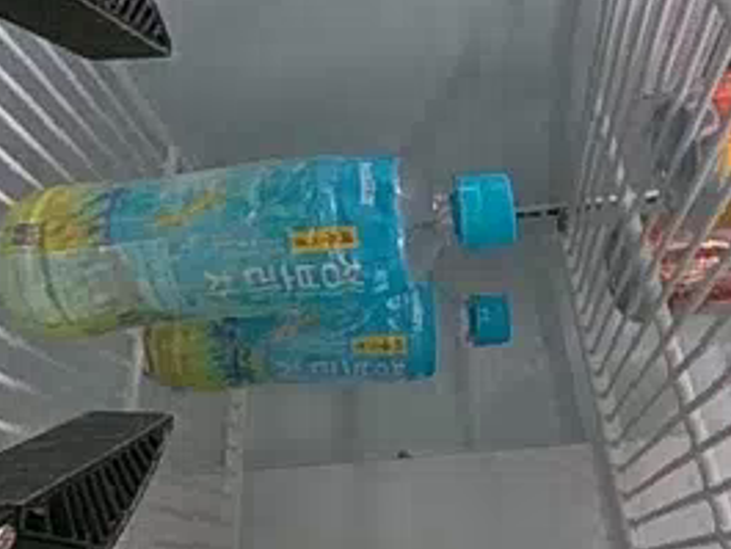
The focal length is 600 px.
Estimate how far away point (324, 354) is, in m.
0.332
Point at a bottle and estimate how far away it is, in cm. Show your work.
Position in the image: (257, 238)
Edge pixels: (246, 167), (263, 312)
Size in the image = √((263 - 246)² + (312 - 167)²) = 146 px
True size ≈ 5.9 cm
Depth = focal length · true size / size in the image = 600 · 5.9 / 146 = 24.2 cm
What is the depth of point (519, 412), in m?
0.482
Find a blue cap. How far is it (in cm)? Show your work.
Position in the image: (484, 222)
Edge pixels: (480, 176), (488, 247)
Size in the image = √((488 - 480)² + (247 - 176)²) = 71 px
True size ≈ 2.9 cm
Depth = focal length · true size / size in the image = 600 · 2.9 / 71 = 24.5 cm
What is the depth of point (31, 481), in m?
0.117
